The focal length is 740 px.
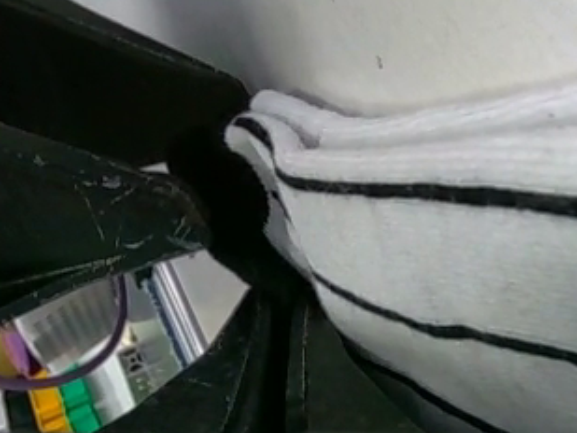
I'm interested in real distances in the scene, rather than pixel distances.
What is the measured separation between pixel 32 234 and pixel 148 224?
0.075 feet

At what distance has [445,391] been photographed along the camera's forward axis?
0.102m

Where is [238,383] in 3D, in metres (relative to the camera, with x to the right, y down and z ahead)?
(-0.006, 0.021, 0.093)

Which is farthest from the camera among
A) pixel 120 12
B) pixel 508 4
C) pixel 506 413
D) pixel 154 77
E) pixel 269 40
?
pixel 120 12

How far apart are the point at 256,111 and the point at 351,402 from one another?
0.067 meters

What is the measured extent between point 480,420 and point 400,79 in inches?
1.84

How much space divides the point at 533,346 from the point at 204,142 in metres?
0.089

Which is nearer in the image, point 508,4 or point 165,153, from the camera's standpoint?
point 508,4

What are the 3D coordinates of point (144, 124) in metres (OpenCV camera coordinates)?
(-0.030, -0.020, 0.157)

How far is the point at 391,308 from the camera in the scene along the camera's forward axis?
0.106m

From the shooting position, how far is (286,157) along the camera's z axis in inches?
4.57

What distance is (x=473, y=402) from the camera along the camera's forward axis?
0.318 ft

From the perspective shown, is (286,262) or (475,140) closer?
(475,140)

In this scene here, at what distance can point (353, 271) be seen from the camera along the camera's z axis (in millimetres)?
110

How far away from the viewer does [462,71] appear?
0.078 metres

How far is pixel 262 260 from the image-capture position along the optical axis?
13.9 cm

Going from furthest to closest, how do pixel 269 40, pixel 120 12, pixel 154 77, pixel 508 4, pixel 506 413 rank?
pixel 120 12
pixel 154 77
pixel 269 40
pixel 506 413
pixel 508 4

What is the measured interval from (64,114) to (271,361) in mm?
81

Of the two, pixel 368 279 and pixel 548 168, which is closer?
pixel 548 168

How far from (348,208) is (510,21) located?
43mm

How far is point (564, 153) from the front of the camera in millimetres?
65

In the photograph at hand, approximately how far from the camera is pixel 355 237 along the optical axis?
107mm

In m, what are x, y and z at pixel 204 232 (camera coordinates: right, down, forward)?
(-0.015, 0.003, 0.130)
